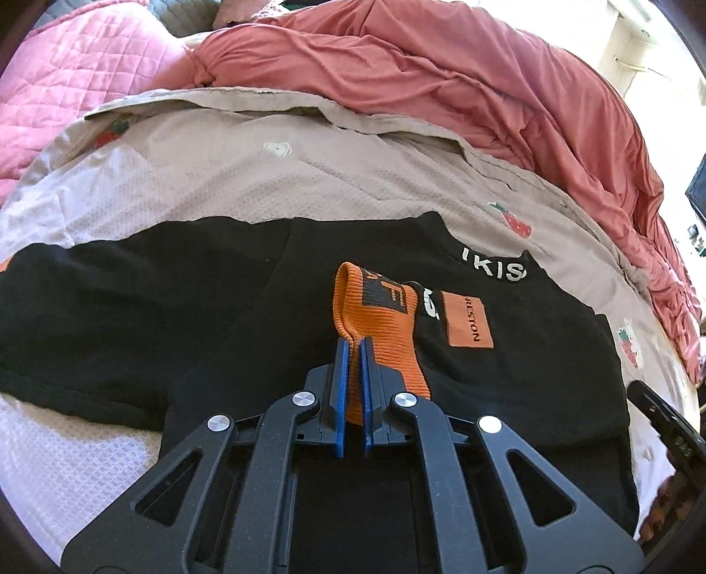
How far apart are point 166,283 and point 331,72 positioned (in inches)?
15.12

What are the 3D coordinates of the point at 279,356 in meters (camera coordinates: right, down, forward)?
(-0.038, 0.039, 0.135)

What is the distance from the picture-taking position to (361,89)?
1.134ft

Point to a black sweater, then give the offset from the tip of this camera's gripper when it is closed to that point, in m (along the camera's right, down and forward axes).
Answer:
[176,300], offset (-0.102, -0.024, 0.004)

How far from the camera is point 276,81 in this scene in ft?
1.11

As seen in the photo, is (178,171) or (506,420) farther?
(178,171)

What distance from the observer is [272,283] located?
0.16 meters

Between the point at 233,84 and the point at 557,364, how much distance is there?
2.023 feet

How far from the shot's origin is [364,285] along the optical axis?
0.14 m

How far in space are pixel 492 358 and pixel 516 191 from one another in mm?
363

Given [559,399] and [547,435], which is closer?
[547,435]

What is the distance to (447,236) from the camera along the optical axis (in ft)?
0.78

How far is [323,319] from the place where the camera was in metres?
0.16

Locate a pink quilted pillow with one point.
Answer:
(75, 84)

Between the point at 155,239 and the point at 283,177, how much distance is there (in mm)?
135

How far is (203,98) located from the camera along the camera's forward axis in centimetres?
25.9

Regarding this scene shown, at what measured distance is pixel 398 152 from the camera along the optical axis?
1.147ft

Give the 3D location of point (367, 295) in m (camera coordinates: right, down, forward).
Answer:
(0.008, 0.007, 0.141)

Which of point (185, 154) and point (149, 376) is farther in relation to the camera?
point (185, 154)
